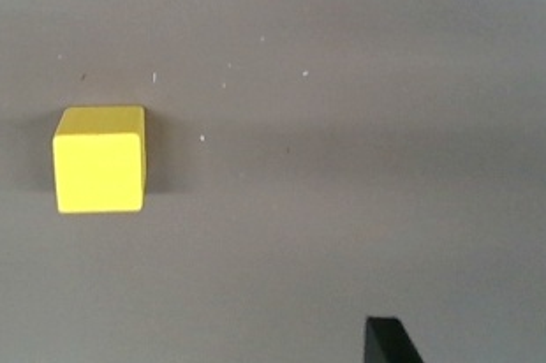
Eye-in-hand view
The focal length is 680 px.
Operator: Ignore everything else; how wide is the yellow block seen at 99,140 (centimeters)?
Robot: 5.2 centimeters wide.
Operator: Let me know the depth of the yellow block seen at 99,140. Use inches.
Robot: Somewhere near 15.2 inches.
